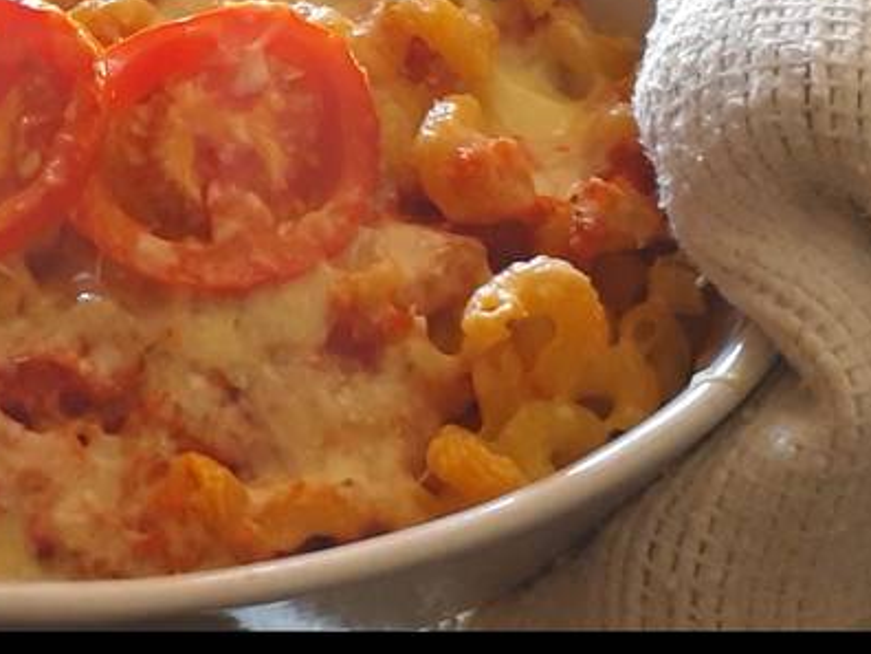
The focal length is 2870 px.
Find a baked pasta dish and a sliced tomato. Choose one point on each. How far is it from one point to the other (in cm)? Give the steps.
Baked pasta dish: pixel (64, 232), depth ~ 54.5 cm
Sliced tomato: pixel (232, 150), depth ~ 54.4 cm
Gap across the image ~ 3.5 cm
Depth gap = 54.5 - 54.4 = 0.1 cm
Distance = sqrt(gap across the image**2 + depth gap**2) = sqrt(3.5**2 + 0.1**2) = 3.5 cm
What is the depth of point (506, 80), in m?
0.597
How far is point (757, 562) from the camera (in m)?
0.512
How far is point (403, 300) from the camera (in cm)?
54.0
